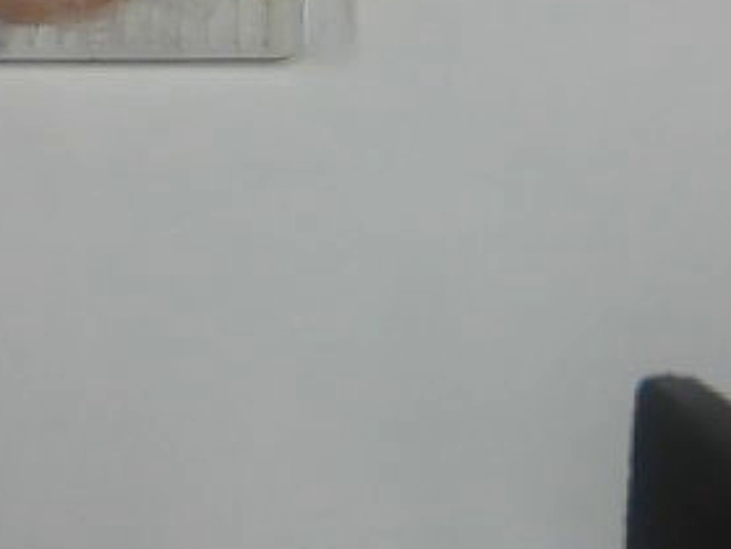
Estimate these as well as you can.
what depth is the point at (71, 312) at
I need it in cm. Roughly 40.4 centimetres from the viewpoint.
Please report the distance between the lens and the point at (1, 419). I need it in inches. Its depth is about 15.1 inches.
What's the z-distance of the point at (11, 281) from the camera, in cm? The depth is 41.0 centimetres.
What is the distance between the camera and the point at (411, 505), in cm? Approximately 37.4 centimetres.
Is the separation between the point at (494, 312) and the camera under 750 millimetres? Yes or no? Yes
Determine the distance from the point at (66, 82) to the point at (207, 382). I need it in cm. roughly 13.4 centimetres
